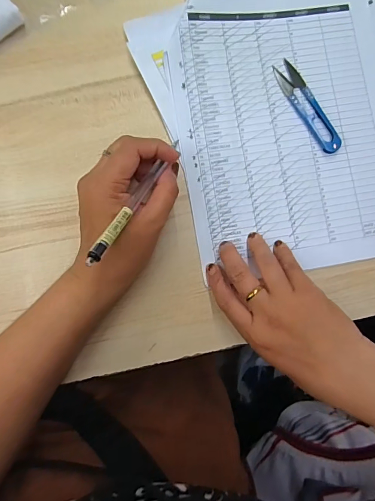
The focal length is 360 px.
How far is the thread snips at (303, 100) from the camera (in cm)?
35.1
